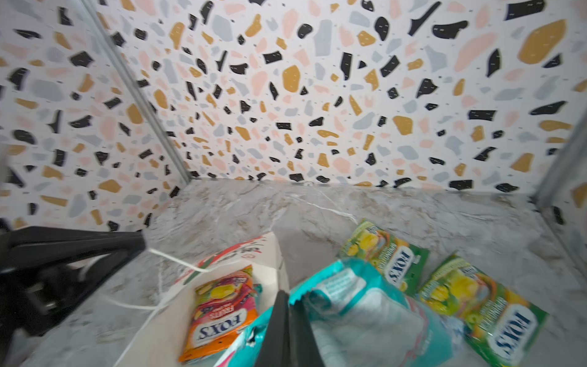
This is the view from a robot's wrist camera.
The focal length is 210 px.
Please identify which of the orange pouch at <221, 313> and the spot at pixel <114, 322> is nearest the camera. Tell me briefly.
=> The orange pouch at <221, 313> is closer.
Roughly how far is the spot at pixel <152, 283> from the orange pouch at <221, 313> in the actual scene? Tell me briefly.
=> Best guess: 0.311 m.
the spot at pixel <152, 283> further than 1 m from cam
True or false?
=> False
